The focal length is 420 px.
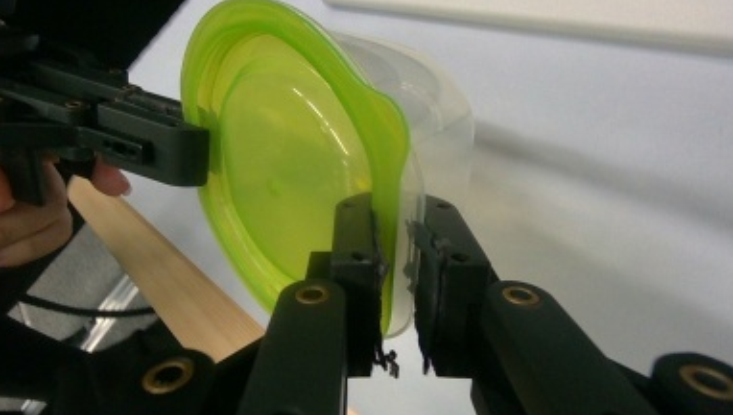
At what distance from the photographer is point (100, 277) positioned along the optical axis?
1397mm

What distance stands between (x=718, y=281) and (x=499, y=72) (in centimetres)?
14.8

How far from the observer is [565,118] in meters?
0.218

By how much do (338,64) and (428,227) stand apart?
0.137ft

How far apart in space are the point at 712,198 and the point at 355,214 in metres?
0.165

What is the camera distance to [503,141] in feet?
0.748

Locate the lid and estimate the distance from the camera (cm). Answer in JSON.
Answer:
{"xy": [281, 143], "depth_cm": 13.8}

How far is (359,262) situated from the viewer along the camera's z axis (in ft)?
0.254

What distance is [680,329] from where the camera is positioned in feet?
0.534

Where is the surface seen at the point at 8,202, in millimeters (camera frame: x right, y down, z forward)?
(-141, -2, 157)

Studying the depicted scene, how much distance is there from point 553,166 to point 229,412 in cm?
19.6

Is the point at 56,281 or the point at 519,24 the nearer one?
the point at 519,24

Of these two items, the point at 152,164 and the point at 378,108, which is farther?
the point at 152,164

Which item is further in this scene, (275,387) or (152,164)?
(152,164)

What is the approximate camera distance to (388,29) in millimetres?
305

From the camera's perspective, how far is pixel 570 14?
230 mm

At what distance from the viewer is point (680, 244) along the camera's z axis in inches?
6.87

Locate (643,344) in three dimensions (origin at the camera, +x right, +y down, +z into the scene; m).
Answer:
(0.108, 0.054, 0.165)
